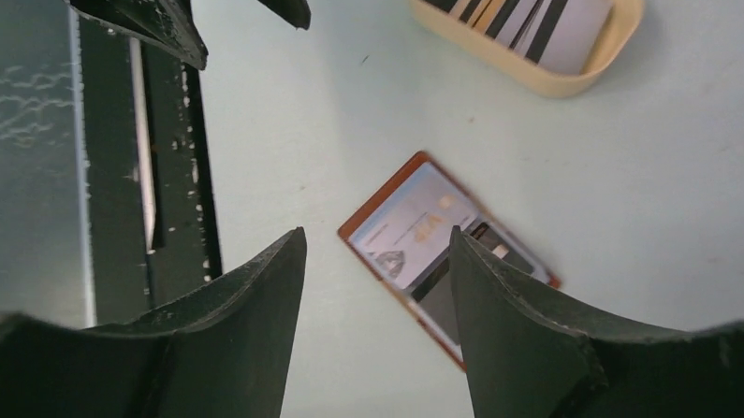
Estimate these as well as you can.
<question>Say whether the card holder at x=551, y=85 is less than 10 cm from the pincer tips.
[1] No
[2] Yes</question>
<answer>1</answer>
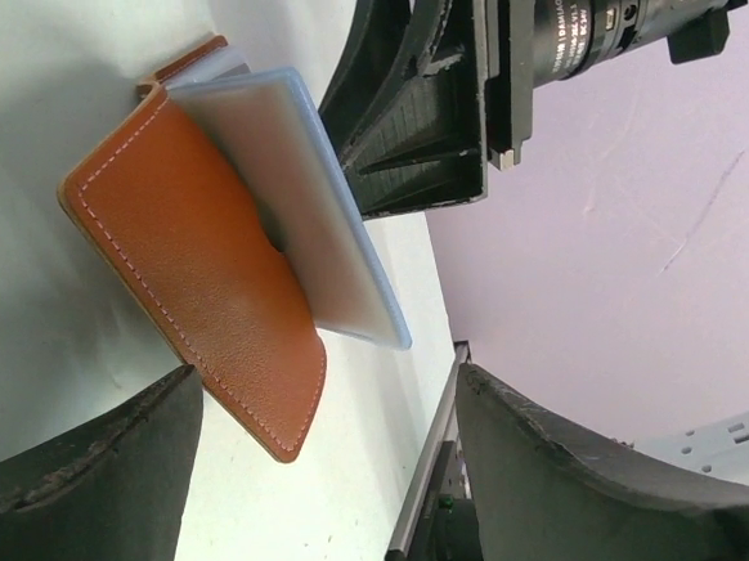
<question>Say whether the small reddish-brown stitched-leather card holder at x=155, y=198 is less than 3.8 cm from the pincer tips.
[1] Yes
[2] No</question>
<answer>2</answer>
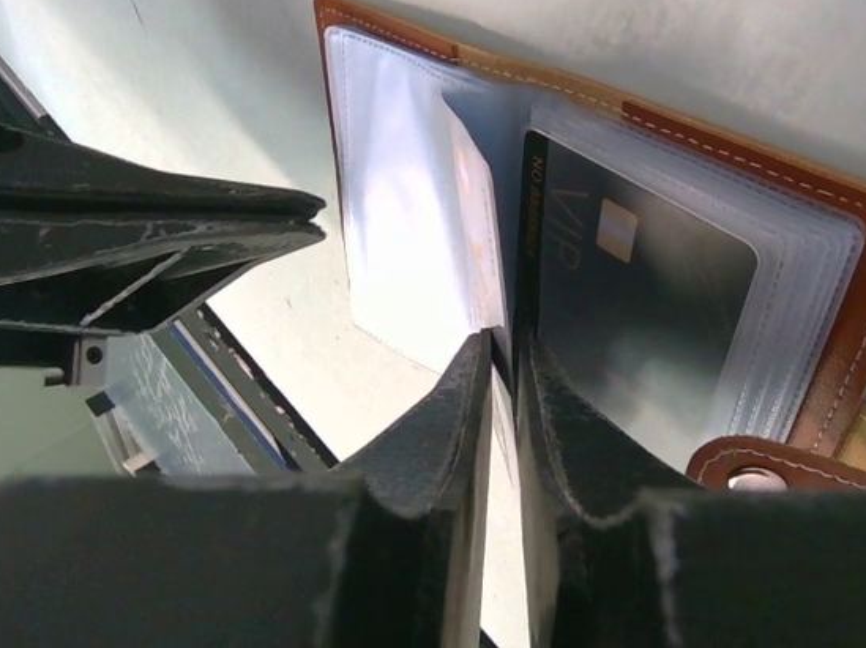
<question>Say whether the black VIP card is less than 7 cm from the pincer tips.
[1] No
[2] Yes</question>
<answer>2</answer>
